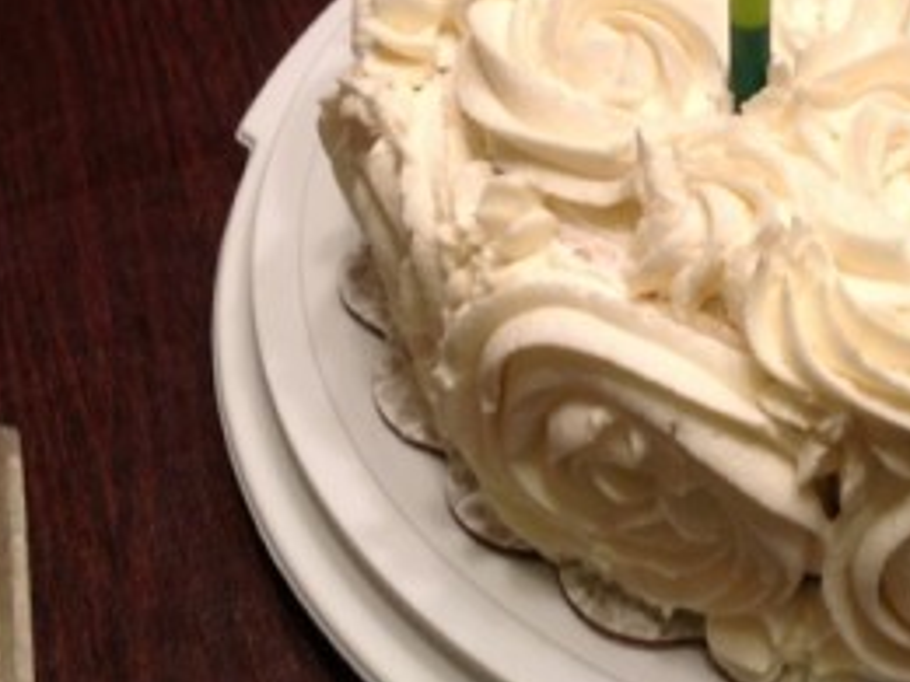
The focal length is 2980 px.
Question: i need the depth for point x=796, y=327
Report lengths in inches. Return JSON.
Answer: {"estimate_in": 18.5}

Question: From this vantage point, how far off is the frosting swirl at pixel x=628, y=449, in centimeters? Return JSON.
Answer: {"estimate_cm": 48.6}

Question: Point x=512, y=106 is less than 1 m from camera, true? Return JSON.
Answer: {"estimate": true}

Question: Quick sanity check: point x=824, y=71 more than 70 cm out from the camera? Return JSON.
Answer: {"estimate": false}

